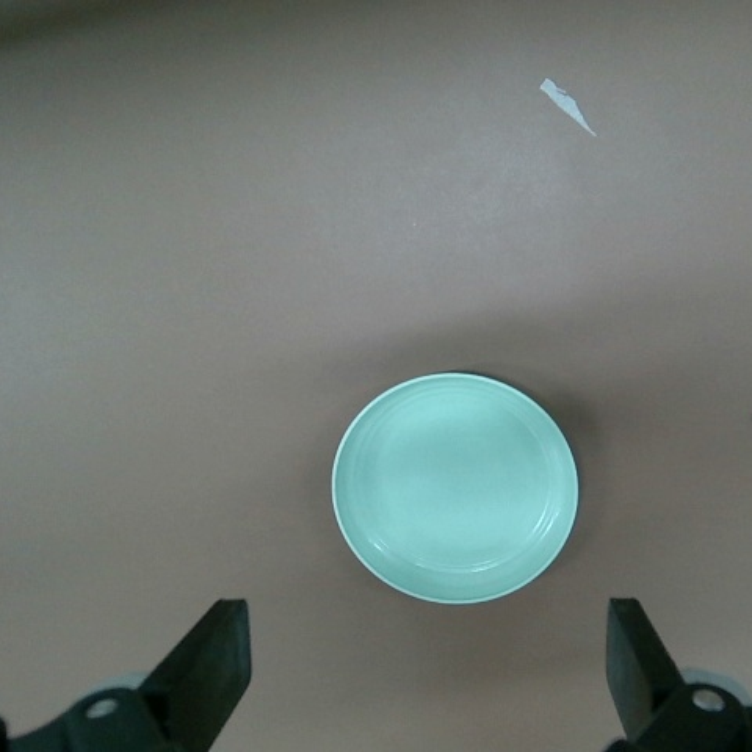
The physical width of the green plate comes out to 19.5 cm.
